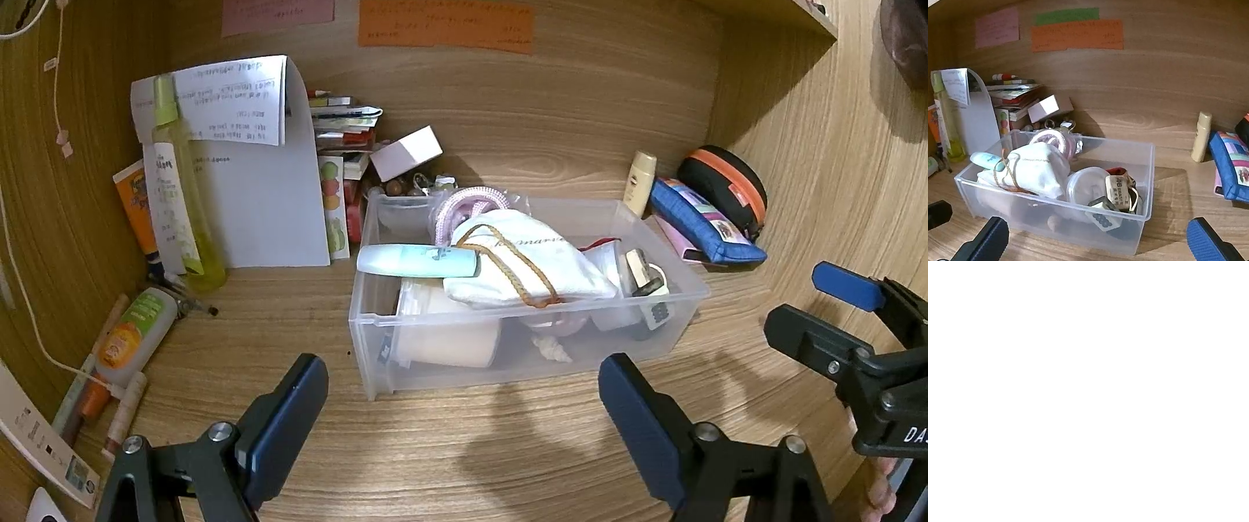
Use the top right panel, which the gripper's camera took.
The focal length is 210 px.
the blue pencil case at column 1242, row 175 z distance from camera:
0.254 m
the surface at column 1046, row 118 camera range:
0.444 m
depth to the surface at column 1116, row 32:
0.399 m
